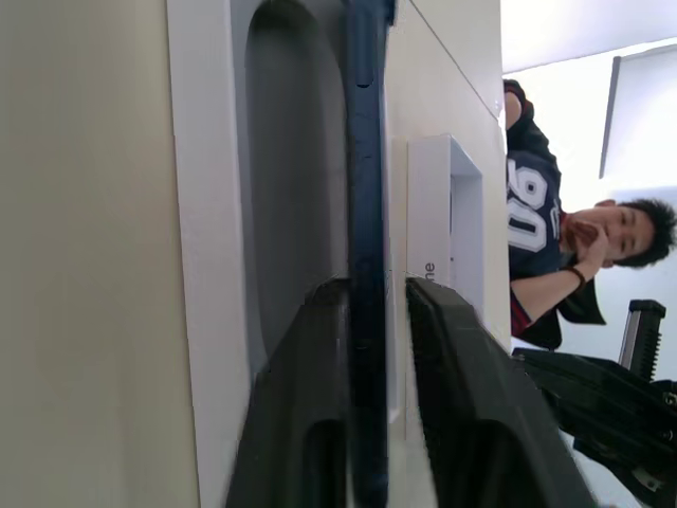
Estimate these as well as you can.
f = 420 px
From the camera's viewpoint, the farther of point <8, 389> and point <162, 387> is point <162, 387>.
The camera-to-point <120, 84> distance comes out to 0.09 metres.
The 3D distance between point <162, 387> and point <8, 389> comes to 0.03 metres.
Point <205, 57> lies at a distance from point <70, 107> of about 0.03 metres.
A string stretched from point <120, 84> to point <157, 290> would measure 0.05 metres.
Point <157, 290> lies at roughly 0.10 metres from the camera.
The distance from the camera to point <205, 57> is 0.10 metres.
